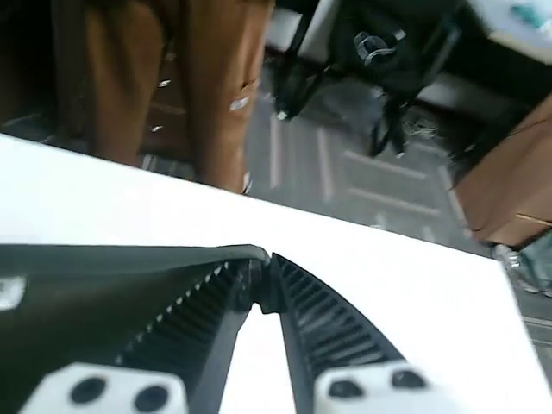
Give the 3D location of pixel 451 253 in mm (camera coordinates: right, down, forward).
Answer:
(219, 60, 514)

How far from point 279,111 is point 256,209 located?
1306 millimetres

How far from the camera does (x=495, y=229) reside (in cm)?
152.9

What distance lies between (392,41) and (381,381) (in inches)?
67.28

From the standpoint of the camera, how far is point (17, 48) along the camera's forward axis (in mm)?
1198

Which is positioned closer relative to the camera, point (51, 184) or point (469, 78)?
point (51, 184)

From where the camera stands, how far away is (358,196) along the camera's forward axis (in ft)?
4.96

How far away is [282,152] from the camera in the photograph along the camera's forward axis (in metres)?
1.53

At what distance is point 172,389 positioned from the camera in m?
0.07

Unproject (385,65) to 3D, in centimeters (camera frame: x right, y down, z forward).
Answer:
(41.2, -58.1, 159.3)

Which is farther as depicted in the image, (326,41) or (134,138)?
(326,41)

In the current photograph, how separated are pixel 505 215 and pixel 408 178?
0.40 meters

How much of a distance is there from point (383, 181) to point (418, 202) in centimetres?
16.9

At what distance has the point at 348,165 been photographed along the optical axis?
5.300ft

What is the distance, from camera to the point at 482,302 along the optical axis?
0.48 m

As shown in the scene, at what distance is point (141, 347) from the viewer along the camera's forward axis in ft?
0.29

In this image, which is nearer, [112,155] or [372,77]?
[112,155]

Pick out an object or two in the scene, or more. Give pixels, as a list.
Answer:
- shirt [95,294]
